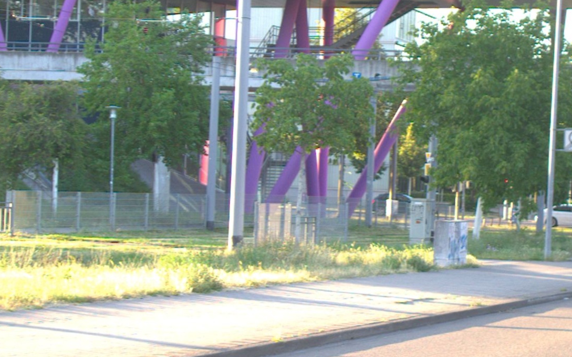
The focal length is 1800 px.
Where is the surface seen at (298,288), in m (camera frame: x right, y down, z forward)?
(0.18, 1.62, 26.62)

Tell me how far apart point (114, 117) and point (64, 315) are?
4793cm

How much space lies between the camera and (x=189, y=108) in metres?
64.7

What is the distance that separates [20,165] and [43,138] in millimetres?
2901

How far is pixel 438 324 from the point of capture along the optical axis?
23.0m

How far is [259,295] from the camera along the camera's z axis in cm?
2443

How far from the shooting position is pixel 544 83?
5296cm

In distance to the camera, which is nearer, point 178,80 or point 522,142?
point 522,142

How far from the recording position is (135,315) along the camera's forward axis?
780 inches

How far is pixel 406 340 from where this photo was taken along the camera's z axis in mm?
20140

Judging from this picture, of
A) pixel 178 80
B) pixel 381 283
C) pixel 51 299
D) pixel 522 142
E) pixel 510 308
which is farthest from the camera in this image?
pixel 178 80

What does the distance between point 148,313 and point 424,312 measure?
4576 millimetres

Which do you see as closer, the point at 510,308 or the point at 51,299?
the point at 51,299

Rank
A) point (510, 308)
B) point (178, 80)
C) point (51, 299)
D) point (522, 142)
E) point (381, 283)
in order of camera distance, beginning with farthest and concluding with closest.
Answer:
1. point (178, 80)
2. point (522, 142)
3. point (381, 283)
4. point (510, 308)
5. point (51, 299)

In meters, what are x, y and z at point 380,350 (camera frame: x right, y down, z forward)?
(0.98, 1.77, 18.69)

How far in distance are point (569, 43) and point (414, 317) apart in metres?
34.5

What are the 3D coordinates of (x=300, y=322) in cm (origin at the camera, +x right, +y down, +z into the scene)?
(16, 164, 2058)

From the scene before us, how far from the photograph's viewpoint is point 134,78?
215ft

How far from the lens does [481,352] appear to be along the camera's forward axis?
18.7 metres

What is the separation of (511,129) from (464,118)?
10.8 ft

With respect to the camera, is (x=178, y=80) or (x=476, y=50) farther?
(x=178, y=80)

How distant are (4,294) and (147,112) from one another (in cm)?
4574

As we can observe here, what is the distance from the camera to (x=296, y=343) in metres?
18.8
